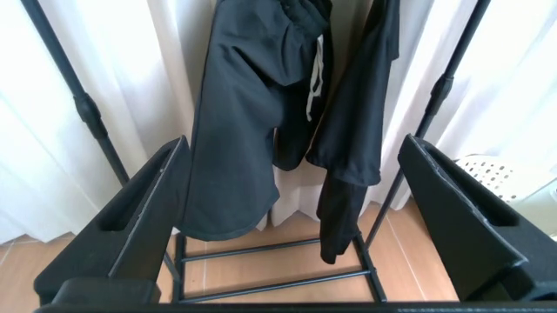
Q1. Work out how far pixel (x=240, y=263) is from the camera's viewpoint.
A1. Approximately 117.8 cm.

Q2. Work out how far pixel (x=425, y=67) is from the camera's viewpoint.
A2. Approximately 73.9 cm.

Q3. Work out how far pixel (x=278, y=117) is from the camera's viewpoint.
A3. Approximately 50.3 cm.

Q4. Work out how far pixel (x=325, y=290) is from the camera's viewpoint.
A4. Approximately 109.9 cm.

